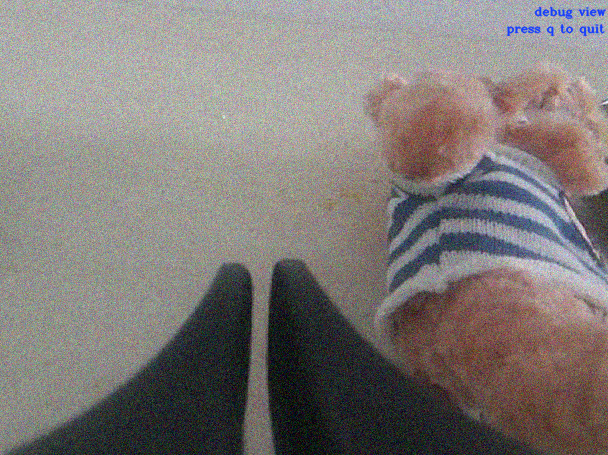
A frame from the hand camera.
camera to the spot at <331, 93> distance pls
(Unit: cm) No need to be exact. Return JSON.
{"estimate_cm": 57}
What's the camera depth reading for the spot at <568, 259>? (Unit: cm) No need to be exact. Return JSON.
{"estimate_cm": 28}
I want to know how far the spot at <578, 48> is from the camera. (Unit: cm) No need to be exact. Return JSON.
{"estimate_cm": 71}
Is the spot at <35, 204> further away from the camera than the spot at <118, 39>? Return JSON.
{"estimate": false}
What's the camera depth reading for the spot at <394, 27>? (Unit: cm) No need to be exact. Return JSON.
{"estimate_cm": 70}
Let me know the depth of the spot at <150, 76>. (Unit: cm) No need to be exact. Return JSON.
{"estimate_cm": 55}
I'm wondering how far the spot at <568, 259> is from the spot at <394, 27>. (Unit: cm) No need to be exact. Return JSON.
{"estimate_cm": 48}
